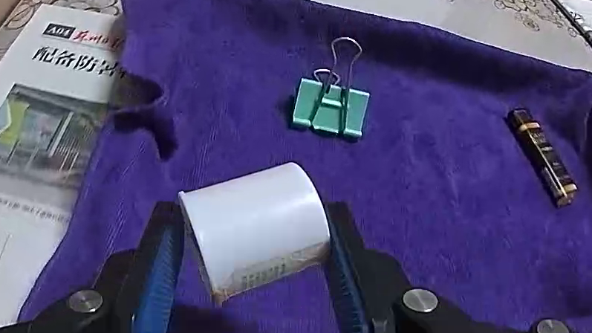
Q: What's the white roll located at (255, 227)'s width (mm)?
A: 31 millimetres
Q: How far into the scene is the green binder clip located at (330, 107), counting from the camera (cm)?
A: 25.7 centimetres
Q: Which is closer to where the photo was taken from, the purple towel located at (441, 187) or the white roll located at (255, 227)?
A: The white roll
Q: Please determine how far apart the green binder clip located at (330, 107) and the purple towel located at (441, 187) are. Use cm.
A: 8.1 centimetres
